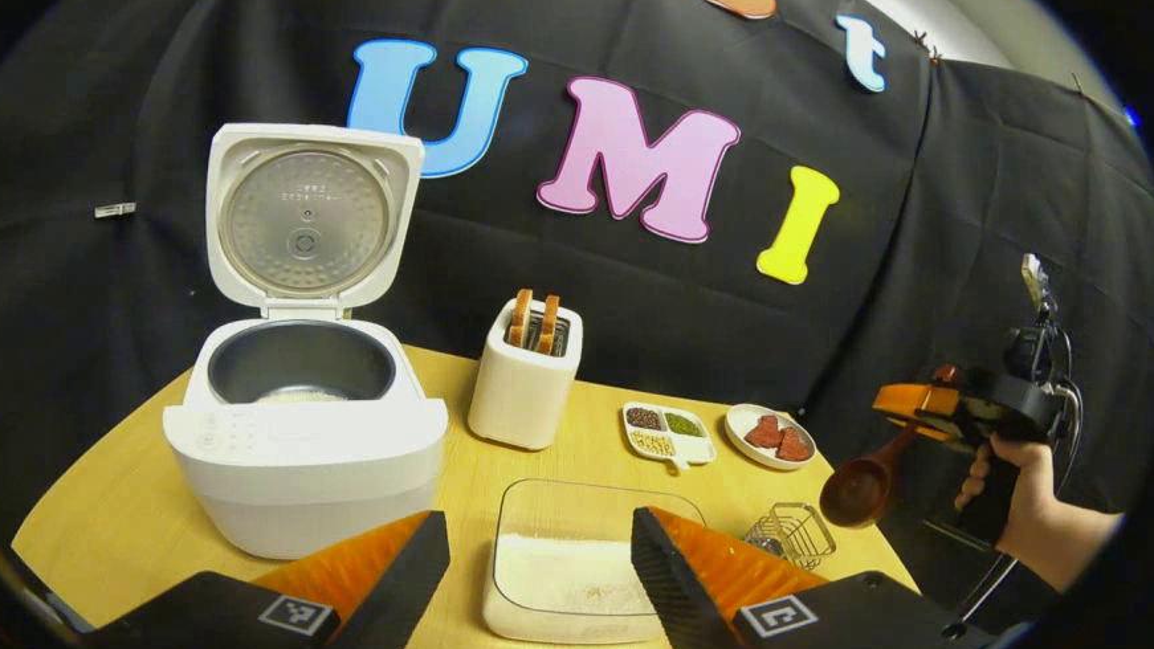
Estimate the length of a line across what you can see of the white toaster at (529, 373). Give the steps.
Real span ≈ 11.9 cm
Edge pixels: (480, 362), (571, 384)
Span in pixels = √((571 - 480)² + (384 - 362)²) = 94 px
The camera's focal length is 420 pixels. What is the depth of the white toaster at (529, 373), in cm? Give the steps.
Distance = focal length · real span / span in pixels = 420 · 11.9 / 94 = 53.2 cm
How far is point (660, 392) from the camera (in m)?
0.923
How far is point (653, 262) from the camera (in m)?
0.804
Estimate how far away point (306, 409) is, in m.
0.270
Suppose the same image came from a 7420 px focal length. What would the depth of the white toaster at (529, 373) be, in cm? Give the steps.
Distance = focal length · real span / span in pixels = 7420 · 11.9 / 94 = 939.3 cm
